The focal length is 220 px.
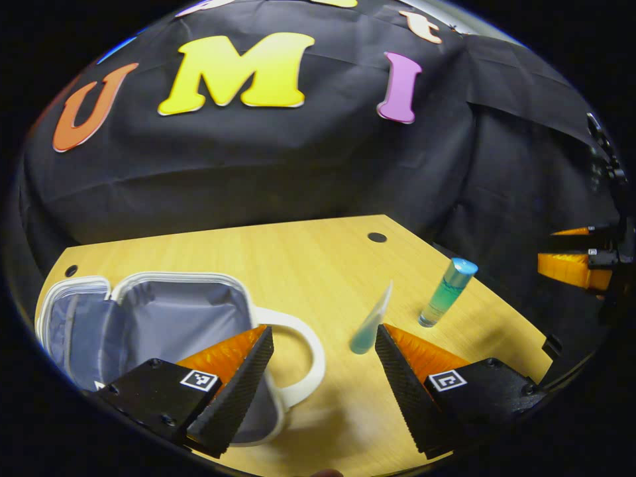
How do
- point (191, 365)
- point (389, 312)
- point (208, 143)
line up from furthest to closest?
1. point (208, 143)
2. point (389, 312)
3. point (191, 365)

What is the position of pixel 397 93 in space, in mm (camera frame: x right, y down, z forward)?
(230, -495, 451)

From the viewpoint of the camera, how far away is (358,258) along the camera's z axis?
458 millimetres

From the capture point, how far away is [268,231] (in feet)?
1.728

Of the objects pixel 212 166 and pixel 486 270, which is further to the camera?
pixel 486 270

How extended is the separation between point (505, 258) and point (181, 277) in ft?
3.328

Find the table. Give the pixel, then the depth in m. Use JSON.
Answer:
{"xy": [304, 258], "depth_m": 0.441}

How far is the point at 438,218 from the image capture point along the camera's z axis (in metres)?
0.767

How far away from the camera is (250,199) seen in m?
0.499

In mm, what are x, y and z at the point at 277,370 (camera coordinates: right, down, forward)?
(-54, 189, 214)

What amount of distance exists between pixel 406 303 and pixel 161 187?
0.603m

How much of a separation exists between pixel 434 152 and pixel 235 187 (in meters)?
0.654

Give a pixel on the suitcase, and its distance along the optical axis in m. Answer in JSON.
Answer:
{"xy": [171, 318], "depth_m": 0.234}

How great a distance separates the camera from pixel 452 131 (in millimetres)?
585

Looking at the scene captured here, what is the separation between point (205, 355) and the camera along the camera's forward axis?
8.6 centimetres

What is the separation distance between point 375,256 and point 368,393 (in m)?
0.343

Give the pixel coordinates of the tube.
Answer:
(370, 321)

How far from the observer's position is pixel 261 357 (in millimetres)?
106

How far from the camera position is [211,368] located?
74mm
